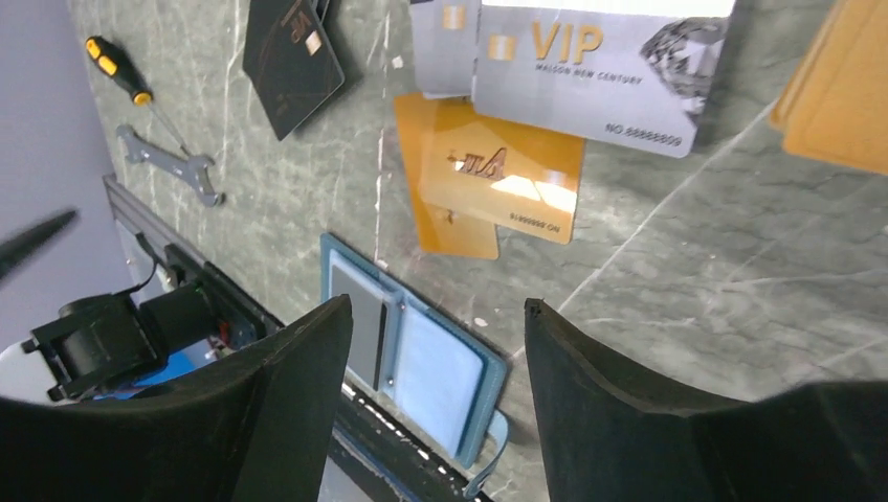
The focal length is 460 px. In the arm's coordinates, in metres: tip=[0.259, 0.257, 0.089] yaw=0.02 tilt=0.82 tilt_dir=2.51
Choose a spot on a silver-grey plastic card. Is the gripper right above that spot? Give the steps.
Silver-grey plastic card: pixel (596, 67)
Going straight down, the gripper lands at: (552, 237)
Gap right in the picture ≈ 0.018 m
Gap up in the picture ≈ 0.072 m
Picture right, in the arm's axes = (cos(yaw), sin(yaw)) = (cos(0.02), sin(0.02)) = (1.000, 0.020)
Picture up, in the arm's axes = (-sin(yaw), cos(yaw)) = (-0.020, 1.000)
Move = gap right * picture right + gap up * picture up = 0.018 * (1.000, 0.020) + 0.072 * (-0.020, 1.000) = (0.017, 0.072) m
New position = tip + move = (0.259, 0.257) + (0.017, 0.072) = (0.276, 0.329) m
Distance to move = sqrt(0.017^2 + 0.072^2) = 0.074 m
Lined up (within 0.02 m)? 0.074 >= 0.02, so no
